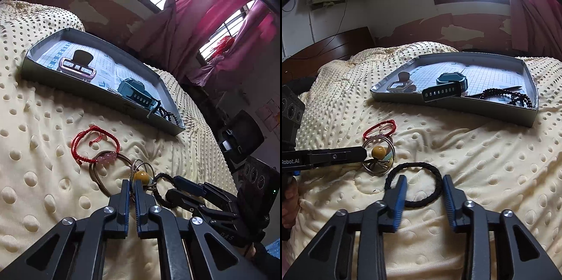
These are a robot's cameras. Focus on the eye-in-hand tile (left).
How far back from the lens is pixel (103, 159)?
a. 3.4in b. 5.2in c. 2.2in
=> b. 5.2in
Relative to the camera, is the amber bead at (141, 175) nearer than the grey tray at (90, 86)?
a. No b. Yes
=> b. Yes
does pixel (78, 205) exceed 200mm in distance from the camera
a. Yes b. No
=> b. No
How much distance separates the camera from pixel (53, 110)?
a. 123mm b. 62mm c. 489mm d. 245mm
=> a. 123mm
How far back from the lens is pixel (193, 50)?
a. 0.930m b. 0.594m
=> a. 0.930m
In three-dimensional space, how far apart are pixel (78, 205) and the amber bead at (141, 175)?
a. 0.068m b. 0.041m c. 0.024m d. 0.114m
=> a. 0.068m
